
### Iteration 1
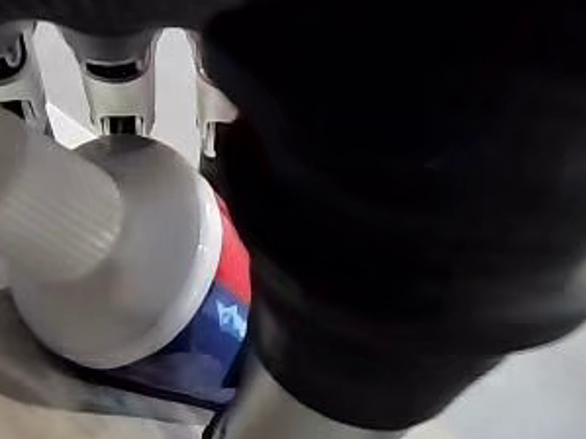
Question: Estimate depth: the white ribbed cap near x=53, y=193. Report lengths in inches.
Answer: The camera is 4 inches from the white ribbed cap near x=53, y=193.

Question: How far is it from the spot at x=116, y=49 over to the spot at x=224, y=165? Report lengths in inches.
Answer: It comes to 2 inches.

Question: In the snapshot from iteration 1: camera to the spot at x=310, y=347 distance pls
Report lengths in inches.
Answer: The camera is 3 inches from the spot at x=310, y=347.

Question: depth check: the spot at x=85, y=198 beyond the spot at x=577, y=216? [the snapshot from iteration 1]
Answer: yes


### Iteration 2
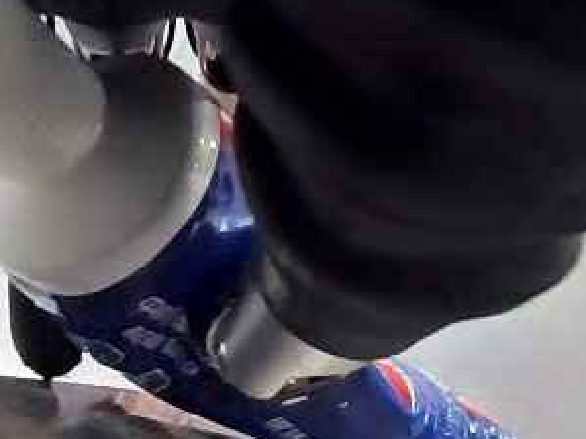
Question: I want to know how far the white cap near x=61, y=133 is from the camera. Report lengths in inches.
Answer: Close to 3 inches.

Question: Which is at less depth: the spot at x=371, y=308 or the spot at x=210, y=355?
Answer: Pretty sure it's the spot at x=371, y=308.

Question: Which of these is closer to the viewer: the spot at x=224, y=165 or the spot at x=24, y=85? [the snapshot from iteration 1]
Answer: The spot at x=224, y=165, by the look of it.

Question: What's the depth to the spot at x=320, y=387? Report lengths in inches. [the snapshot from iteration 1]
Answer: Roughly 3 inches.

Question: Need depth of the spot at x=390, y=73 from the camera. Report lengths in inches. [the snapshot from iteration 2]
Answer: 2 inches from the camera.

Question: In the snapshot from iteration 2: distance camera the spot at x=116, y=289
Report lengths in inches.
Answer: 4 inches or so.

